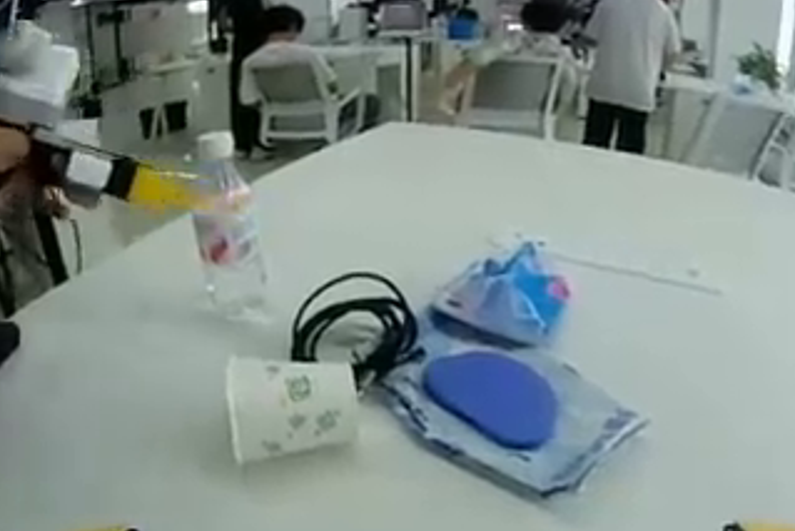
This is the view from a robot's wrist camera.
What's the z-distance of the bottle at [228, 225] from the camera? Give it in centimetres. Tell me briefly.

The bottle at [228, 225] sits 43.7 centimetres from the camera.

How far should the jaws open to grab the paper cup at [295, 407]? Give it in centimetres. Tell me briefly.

Width-wise, the paper cup at [295, 407] comes in at 5.9 centimetres.

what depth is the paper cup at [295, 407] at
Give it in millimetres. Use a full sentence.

The camera sees the paper cup at [295, 407] at a depth of 320 millimetres.

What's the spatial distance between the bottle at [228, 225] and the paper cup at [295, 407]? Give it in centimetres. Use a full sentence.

The real-world distance between the bottle at [228, 225] and the paper cup at [295, 407] is approximately 20.2 centimetres.

